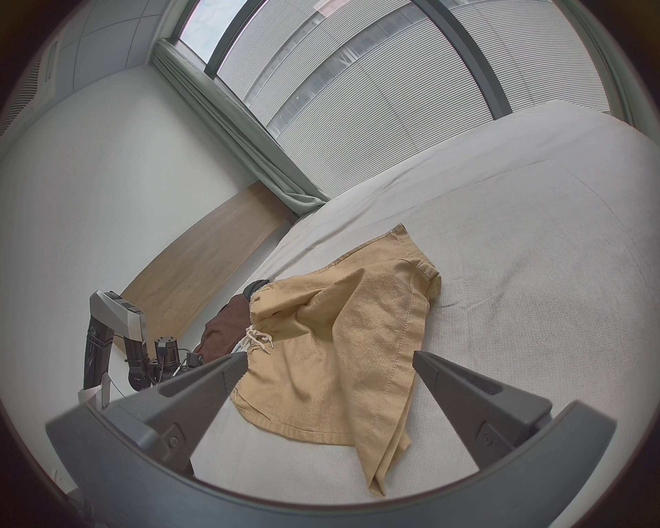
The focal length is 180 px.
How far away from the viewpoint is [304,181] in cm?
123.4

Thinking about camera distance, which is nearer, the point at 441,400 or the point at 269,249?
the point at 441,400

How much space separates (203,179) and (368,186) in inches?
45.16

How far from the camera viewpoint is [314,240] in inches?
28.54

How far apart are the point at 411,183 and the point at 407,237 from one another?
33.3 cm

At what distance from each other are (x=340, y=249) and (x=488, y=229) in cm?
36.2

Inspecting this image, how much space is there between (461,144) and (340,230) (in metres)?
0.62

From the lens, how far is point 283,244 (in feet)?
3.64

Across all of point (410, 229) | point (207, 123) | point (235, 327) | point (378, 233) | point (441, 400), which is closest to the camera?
point (441, 400)

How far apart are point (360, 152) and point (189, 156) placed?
49.09 inches

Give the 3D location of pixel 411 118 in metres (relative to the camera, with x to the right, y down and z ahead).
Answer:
(0.478, -0.844, 0.788)

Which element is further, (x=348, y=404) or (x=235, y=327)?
(x=235, y=327)

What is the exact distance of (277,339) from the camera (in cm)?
35.4

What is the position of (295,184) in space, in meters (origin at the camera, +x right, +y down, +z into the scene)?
(-0.256, -0.601, 1.256)

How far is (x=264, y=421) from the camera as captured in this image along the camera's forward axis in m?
0.21

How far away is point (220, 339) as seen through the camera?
0.48m

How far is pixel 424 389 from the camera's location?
13.6cm

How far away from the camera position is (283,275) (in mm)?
654

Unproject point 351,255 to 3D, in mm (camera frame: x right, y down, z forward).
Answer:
(55, -23, 428)

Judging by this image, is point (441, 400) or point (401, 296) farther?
point (401, 296)

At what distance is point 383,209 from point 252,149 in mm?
1159

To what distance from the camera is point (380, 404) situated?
0.12m

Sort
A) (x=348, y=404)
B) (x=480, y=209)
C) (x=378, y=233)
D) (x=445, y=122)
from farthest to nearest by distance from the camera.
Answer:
(x=445, y=122) > (x=378, y=233) > (x=480, y=209) > (x=348, y=404)
